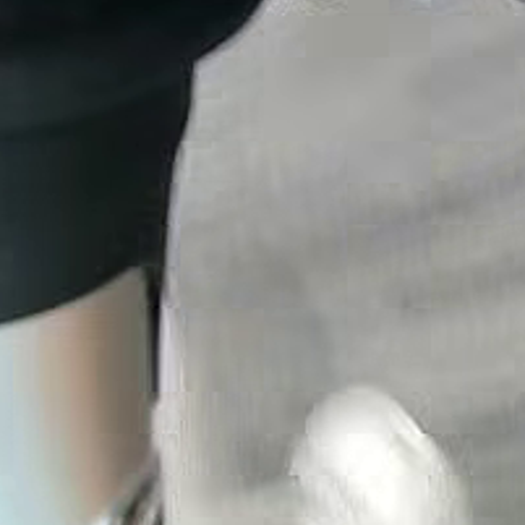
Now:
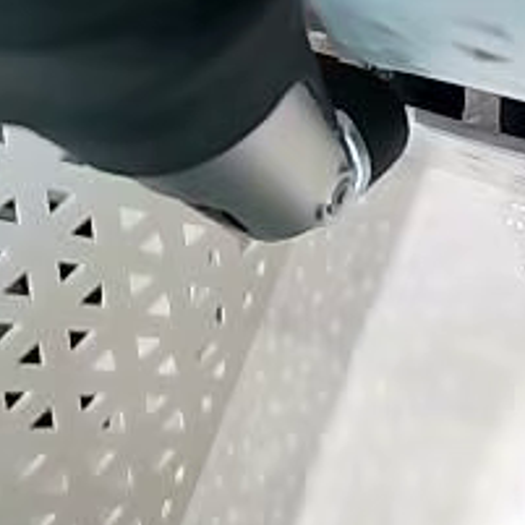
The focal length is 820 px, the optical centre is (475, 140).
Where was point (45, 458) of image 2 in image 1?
out of view
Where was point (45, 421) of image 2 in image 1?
out of view
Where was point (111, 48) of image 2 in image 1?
on the gripper
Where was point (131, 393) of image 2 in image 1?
out of view
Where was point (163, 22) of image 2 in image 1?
on the gripper
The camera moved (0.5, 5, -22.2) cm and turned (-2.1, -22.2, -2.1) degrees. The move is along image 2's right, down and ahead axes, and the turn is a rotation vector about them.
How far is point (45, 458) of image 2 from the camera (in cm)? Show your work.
Match in image 1: out of view, so can't triangulate
Depth ≈ 21.4 cm
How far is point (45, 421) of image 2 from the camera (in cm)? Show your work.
Match in image 1: out of view, so can't triangulate
Depth ≈ 21.6 cm
